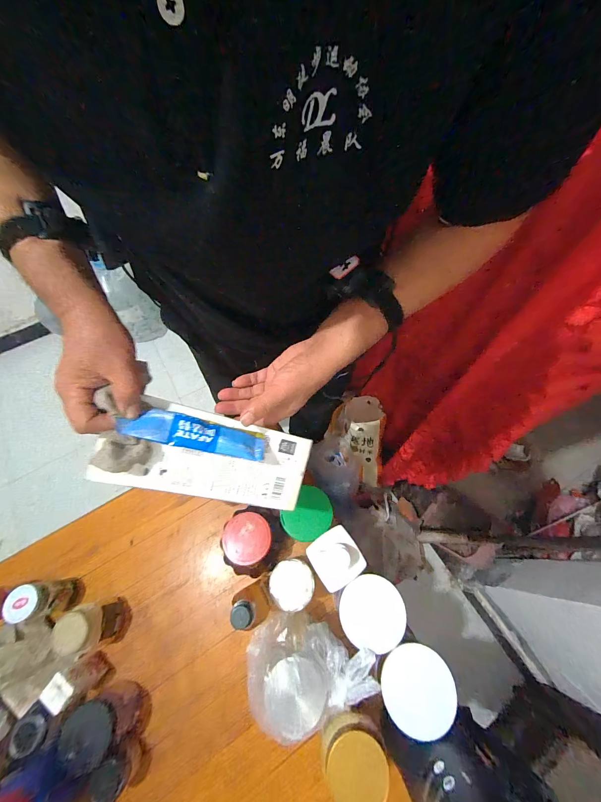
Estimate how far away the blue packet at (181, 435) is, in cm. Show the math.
Opposite edges: (118, 418), (265, 447)
Actual size ≈ 17.7 cm
Size in pixels = √((265 - 118)² + (447 - 418)²) = 150 px
Focal length ≈ 300 px
Distance = focal length · actual size / size in pixels = 300 · 17.7 / 150 = 35.4 cm
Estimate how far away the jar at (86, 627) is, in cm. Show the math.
Opposite edges: (51, 643), (131, 610)
Actual size ≈ 16.6 cm
Size in pixels = √((131 - 51)² + (643 - 610)²) = 87 px
Distance = focal length · actual size / size in pixels = 300 · 16.6 / 87 = 57.2 cm
